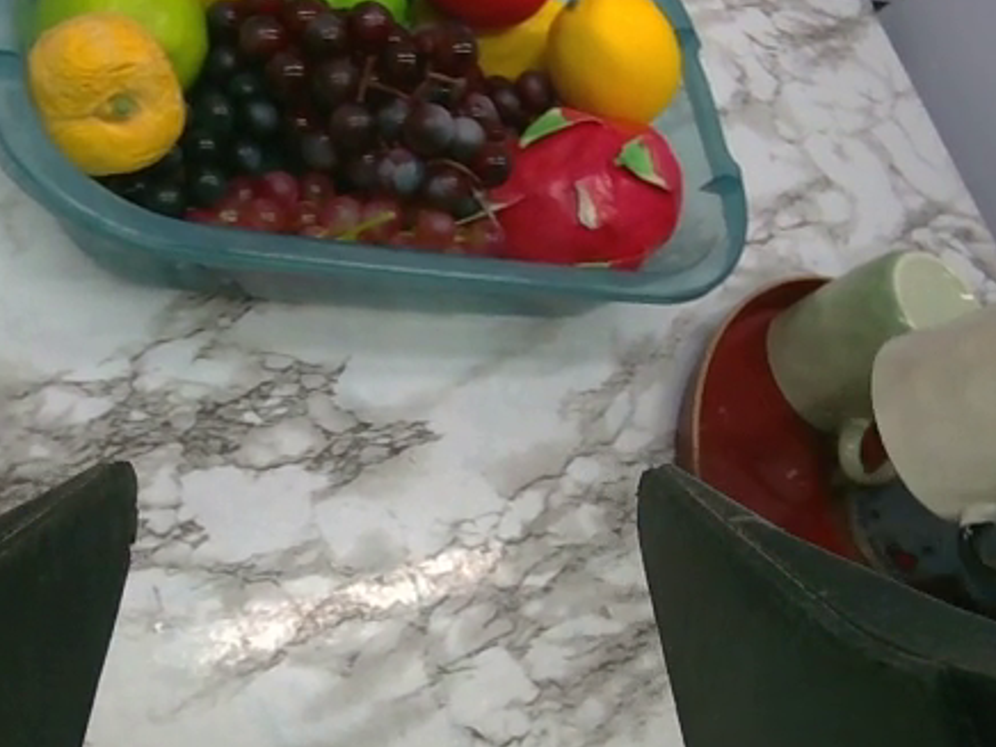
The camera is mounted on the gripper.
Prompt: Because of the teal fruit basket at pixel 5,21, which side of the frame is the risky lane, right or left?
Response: Left.

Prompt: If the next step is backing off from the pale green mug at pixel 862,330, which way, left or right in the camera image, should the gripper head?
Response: Left.

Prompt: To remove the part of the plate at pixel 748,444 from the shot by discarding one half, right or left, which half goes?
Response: Right.

